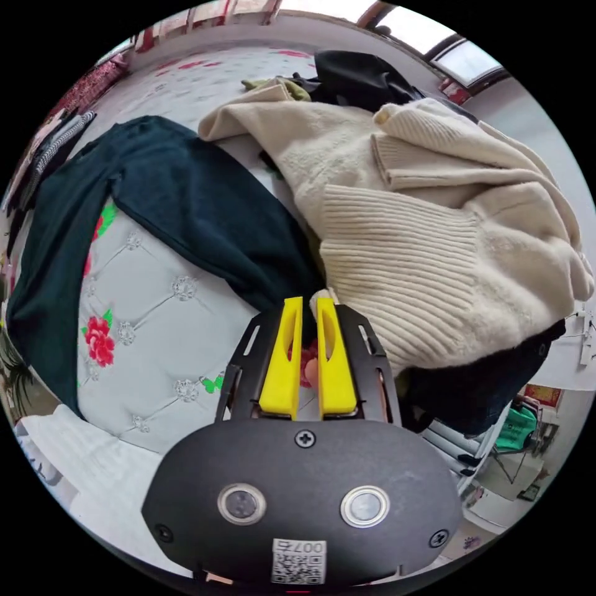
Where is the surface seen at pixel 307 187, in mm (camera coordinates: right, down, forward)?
(12, -168, 221)

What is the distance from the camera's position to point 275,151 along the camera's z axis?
24.8cm

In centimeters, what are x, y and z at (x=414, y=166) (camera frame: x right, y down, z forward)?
(16.3, -19.3, 16.8)

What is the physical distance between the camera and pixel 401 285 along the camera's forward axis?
0.168m

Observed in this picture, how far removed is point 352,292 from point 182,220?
0.283 m

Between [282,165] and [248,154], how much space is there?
9.8cm

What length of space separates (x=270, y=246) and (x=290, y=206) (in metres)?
0.094

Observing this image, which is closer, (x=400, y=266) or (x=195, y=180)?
(x=400, y=266)

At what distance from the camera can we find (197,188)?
235 millimetres

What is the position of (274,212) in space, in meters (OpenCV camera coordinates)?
(-0.041, -0.152, 0.266)

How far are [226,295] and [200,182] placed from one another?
8.33 inches

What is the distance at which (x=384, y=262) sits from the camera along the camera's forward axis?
0.180 m

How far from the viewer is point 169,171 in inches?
8.86

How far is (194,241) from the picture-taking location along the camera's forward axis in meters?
0.227

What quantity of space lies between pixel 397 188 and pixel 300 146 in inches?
6.88

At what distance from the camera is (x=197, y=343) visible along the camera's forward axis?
23.5 cm

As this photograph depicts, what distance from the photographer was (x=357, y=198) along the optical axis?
18.4cm

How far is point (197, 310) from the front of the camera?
0.238m

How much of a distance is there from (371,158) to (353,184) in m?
0.070

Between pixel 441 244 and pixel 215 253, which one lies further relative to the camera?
pixel 215 253
